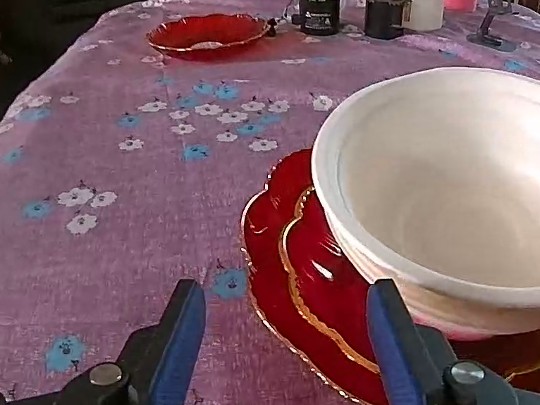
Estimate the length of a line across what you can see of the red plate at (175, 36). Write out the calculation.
Physical size ≈ 15.6 cm
Edge pixels: (149, 44), (267, 31)
Size in the image = √((267 − 149)² + (44 − 31)²) = 119 px
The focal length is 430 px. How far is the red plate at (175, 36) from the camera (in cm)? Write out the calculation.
Distance = focal length × physical size / size in the image = 430 × 15.6 / 119 = 56.4 cm
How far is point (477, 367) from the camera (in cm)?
7.5
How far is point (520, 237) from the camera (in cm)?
19.0
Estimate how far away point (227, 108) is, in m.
0.407
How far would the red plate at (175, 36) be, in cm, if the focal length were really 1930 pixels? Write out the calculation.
Distance = focal length × physical size / size in the image = 1930 × 15.6 / 119 = 253.0 cm
